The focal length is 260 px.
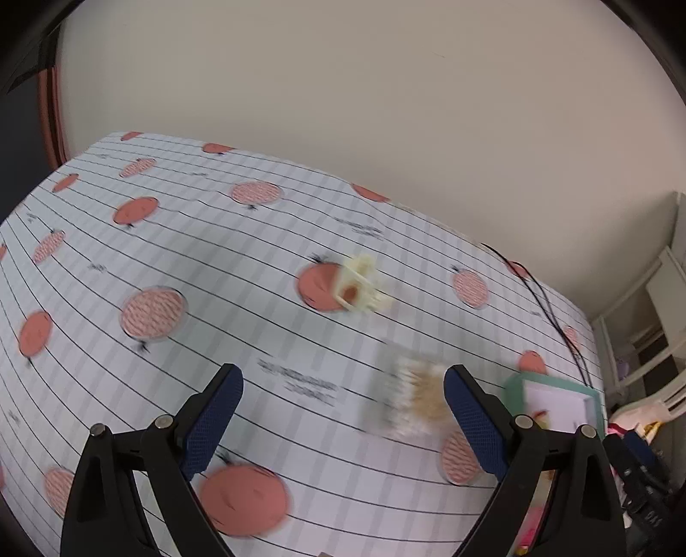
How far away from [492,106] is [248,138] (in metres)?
0.436

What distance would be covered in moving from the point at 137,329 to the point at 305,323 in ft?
0.536

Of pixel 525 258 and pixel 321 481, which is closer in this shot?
pixel 321 481

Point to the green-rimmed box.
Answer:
(590, 392)

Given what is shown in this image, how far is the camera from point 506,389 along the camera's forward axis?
0.243 m

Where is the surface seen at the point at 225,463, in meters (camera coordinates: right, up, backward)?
(-0.086, -0.125, -0.152)

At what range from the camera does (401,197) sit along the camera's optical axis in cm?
43.9

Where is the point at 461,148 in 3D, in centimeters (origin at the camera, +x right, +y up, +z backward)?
(19.4, 23.6, -34.5)

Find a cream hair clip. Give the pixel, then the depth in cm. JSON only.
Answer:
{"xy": [362, 286], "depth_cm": 23.0}

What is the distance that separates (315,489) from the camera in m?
0.157

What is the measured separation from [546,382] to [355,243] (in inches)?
12.09

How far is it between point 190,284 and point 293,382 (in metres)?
0.140

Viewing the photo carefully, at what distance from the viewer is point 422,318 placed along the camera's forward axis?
0.280 metres

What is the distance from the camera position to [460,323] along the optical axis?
11.42 inches

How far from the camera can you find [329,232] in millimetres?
323

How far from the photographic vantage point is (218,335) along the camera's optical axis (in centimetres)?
21.1

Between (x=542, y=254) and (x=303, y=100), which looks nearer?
(x=303, y=100)

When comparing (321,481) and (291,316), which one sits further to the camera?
(291,316)

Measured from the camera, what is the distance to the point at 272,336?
0.737ft

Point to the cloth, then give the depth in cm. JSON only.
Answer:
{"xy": [215, 266], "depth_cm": 25.1}
